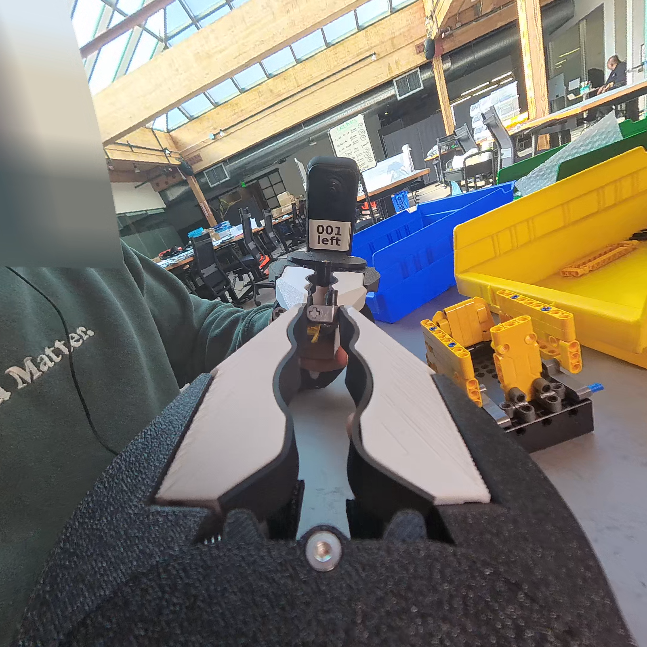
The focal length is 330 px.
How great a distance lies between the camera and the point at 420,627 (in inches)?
1.63

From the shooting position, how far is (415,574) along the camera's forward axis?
0.153 feet

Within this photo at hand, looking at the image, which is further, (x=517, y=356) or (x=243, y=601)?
(x=517, y=356)

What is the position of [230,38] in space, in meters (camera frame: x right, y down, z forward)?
(-1.168, -3.621, 4.349)

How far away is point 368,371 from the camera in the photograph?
0.315 feet

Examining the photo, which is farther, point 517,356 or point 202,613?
point 517,356

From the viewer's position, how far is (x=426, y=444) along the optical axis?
0.236ft

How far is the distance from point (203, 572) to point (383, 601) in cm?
2.7

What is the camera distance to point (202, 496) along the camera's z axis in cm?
6.2

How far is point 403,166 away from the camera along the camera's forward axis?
2.816 m

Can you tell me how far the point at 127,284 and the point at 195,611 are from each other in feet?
1.238

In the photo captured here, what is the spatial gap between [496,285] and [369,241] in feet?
1.127

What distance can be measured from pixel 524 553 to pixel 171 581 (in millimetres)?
57

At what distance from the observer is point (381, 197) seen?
2845 mm

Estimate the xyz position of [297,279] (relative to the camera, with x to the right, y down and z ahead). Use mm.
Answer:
(-18, -31, 233)

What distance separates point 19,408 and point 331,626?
0.258 metres

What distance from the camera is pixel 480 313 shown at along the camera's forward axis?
26.2cm

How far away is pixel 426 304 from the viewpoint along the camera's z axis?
0.469 metres

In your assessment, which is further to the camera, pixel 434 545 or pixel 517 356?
pixel 517 356

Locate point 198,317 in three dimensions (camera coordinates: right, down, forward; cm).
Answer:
(-17.6, -0.8, 46.4)

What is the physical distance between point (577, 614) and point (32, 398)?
288 mm
